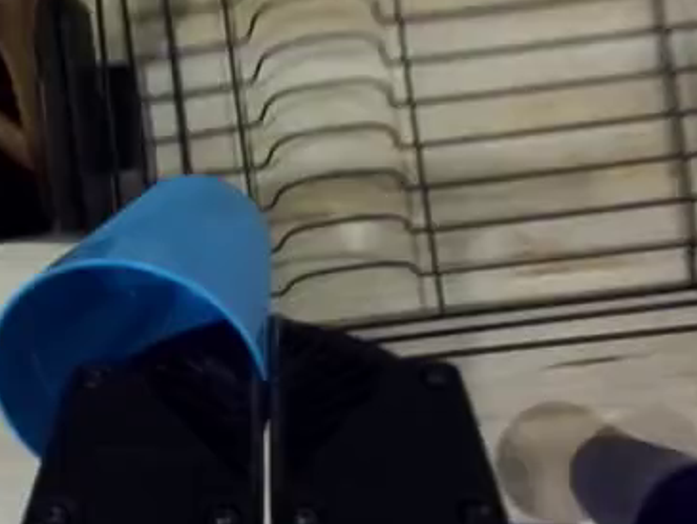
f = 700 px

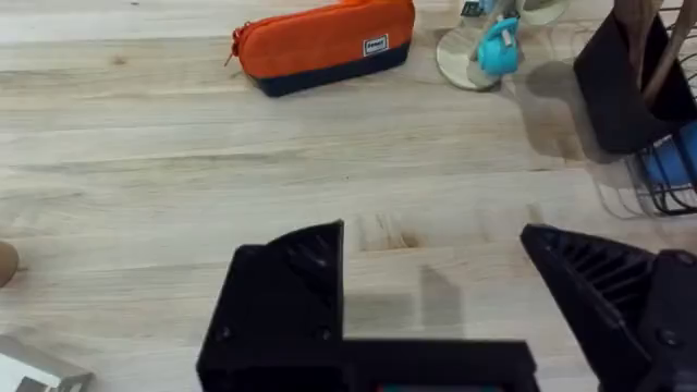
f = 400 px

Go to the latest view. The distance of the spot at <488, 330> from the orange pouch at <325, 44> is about forty centimetres.
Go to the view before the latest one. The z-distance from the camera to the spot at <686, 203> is forty-eight centimetres.
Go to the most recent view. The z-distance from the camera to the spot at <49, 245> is forty-seven centimetres.
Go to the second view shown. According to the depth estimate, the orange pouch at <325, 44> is forty-nine centimetres from the camera.
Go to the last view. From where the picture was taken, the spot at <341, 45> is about fifty centimetres away.
